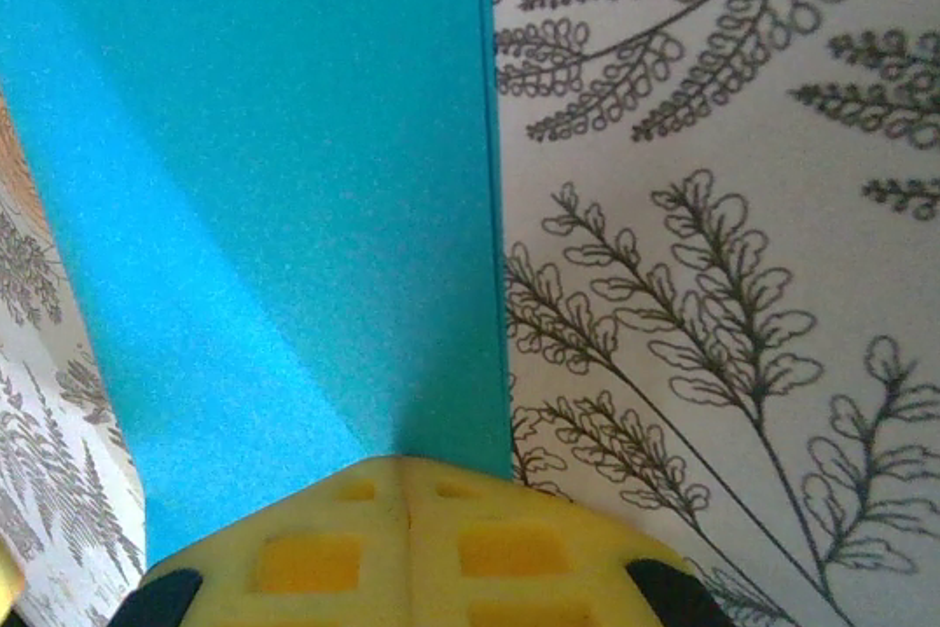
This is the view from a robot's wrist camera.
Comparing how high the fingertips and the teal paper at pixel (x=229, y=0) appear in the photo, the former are lower.
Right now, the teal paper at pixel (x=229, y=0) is 2.6 inches from the gripper tips.
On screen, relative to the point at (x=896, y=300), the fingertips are lower.
